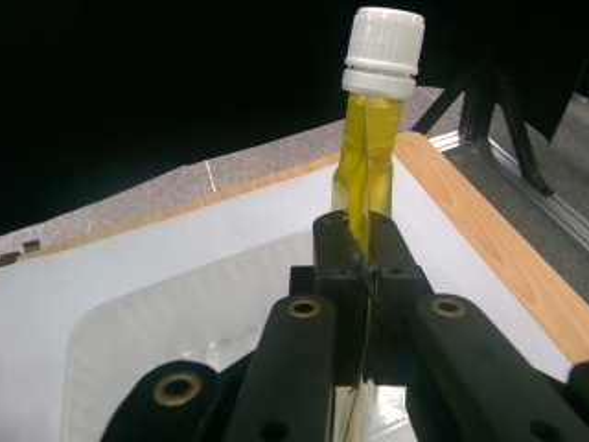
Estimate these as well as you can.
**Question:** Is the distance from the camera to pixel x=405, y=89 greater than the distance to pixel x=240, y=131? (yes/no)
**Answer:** no

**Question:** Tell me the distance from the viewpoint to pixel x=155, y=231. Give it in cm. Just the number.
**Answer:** 47.5

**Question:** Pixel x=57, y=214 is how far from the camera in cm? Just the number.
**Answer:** 130.0

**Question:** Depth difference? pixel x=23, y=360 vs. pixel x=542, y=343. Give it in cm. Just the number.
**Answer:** 7.3

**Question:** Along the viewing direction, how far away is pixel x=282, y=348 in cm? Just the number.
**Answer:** 6.1

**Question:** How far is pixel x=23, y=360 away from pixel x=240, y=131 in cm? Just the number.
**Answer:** 105.3

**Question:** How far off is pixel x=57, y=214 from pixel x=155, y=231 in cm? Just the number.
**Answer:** 101.2

